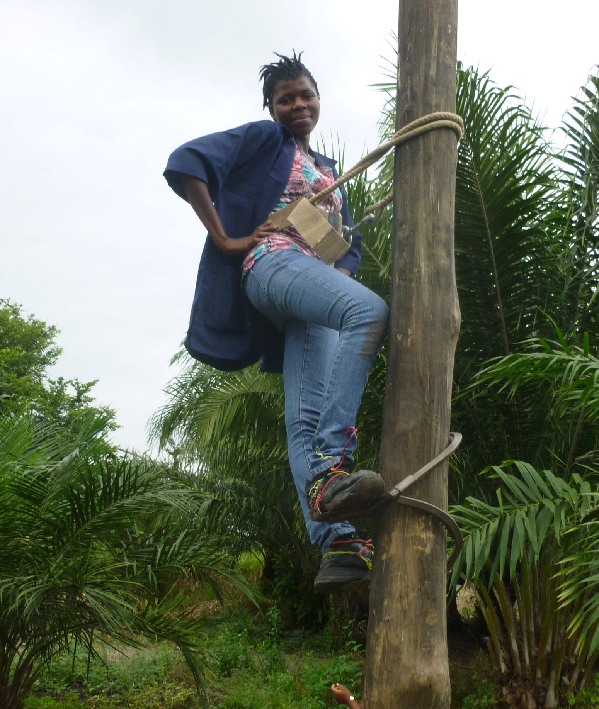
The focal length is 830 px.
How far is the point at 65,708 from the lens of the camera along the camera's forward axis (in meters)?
6.55

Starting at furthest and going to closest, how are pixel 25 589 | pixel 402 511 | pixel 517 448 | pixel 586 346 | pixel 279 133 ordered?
1. pixel 517 448
2. pixel 25 589
3. pixel 586 346
4. pixel 279 133
5. pixel 402 511

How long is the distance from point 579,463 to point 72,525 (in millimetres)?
3398

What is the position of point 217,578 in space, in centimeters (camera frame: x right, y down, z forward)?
(-104, 285, 1053)

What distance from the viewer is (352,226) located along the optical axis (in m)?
3.21

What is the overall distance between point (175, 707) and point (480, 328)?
4207 mm

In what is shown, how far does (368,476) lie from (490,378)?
289 cm

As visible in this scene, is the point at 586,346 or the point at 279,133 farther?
the point at 586,346

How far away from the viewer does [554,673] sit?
18.8 feet

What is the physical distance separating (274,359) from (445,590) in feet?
3.51

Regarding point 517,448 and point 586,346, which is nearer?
point 586,346

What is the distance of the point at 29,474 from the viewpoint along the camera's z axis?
5.43 m

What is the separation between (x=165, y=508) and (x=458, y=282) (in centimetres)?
281

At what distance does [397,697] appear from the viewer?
208 cm

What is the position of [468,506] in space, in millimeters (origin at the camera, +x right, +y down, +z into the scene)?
(1118, 1006, 5419)

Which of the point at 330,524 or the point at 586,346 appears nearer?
the point at 330,524

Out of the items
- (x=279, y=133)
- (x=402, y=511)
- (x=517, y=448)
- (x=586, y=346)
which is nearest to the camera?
(x=402, y=511)

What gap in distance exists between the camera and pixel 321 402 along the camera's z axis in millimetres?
2498

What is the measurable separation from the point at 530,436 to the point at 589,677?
11.2 ft

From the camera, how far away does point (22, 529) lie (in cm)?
535

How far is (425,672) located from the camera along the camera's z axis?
2.09m

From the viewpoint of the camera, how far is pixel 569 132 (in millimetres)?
5796

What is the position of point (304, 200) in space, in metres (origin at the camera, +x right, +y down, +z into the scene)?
(0.02, -0.46, 2.53)
